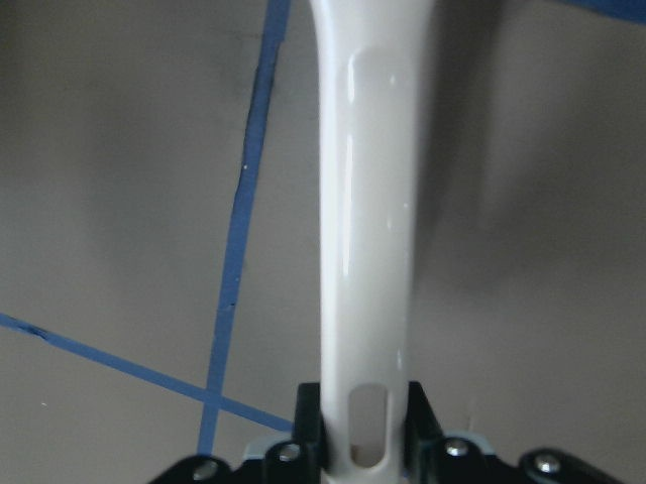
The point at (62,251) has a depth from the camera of 10 in.
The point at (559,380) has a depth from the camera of 9 in.
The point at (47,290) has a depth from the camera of 11 in.
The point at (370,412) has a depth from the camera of 5 in.
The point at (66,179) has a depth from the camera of 10 in.
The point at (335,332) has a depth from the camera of 5 in.
